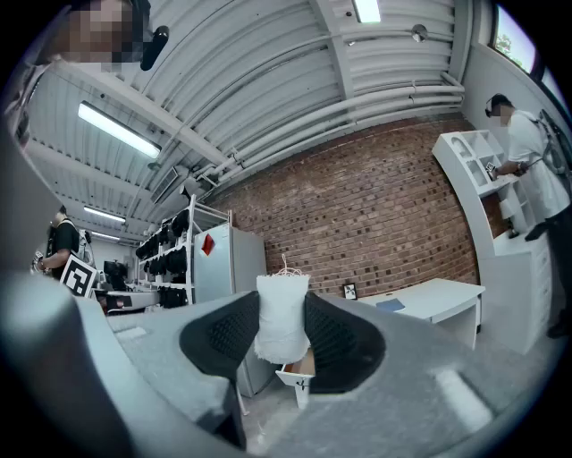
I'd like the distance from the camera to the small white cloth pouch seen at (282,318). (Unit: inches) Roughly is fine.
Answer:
4 in
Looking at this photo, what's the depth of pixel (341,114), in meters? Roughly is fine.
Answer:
1.20 m
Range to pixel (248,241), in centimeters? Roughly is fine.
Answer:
127 cm
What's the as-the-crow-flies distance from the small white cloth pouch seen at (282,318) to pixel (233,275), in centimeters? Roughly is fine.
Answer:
100 cm
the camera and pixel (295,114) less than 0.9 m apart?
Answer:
No
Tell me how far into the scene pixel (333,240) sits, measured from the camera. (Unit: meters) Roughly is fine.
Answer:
1.24 m
